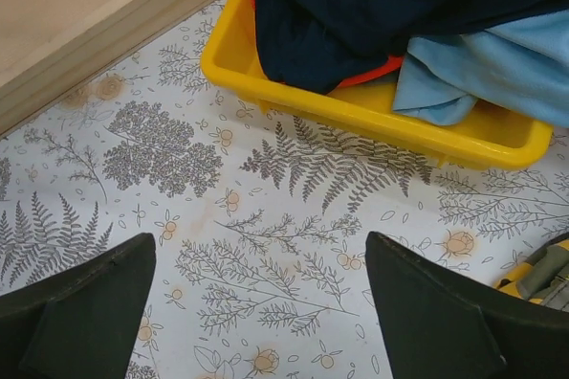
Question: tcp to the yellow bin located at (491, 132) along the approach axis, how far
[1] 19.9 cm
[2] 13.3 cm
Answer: [2] 13.3 cm

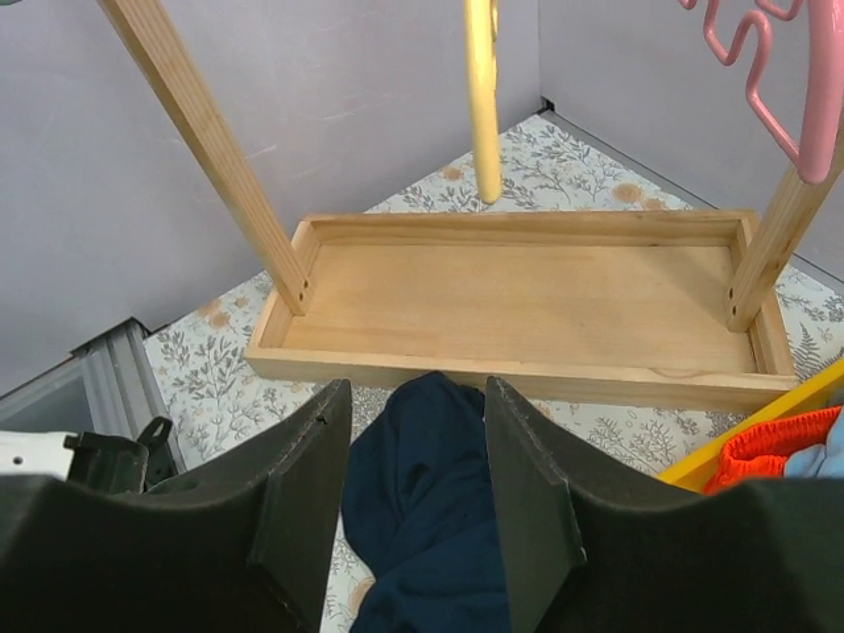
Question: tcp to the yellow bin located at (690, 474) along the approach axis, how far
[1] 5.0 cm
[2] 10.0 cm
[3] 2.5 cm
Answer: [2] 10.0 cm

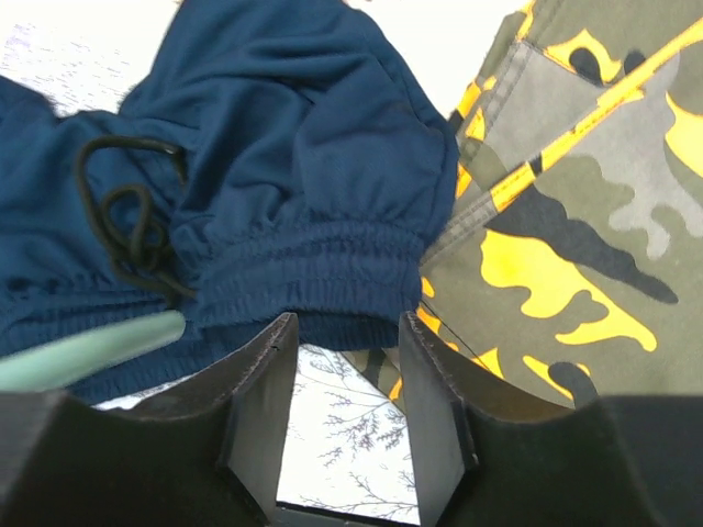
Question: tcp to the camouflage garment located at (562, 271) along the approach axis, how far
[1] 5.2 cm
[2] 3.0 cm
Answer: [1] 5.2 cm

